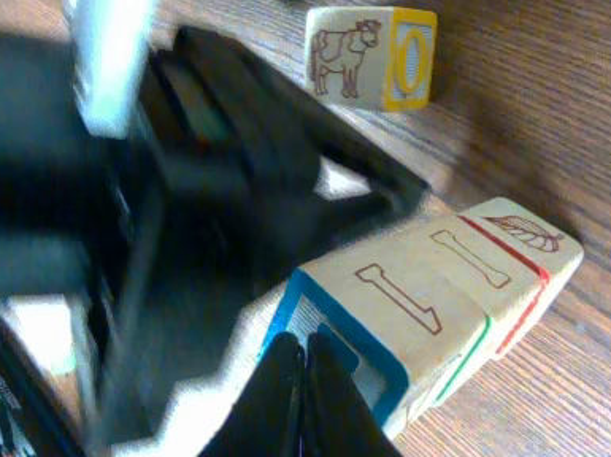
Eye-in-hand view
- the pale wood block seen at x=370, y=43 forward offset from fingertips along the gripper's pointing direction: 8 cm
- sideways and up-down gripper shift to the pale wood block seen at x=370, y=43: right: 2 cm, up: 4 cm
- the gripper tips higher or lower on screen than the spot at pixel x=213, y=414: higher
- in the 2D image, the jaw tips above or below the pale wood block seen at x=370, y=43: below
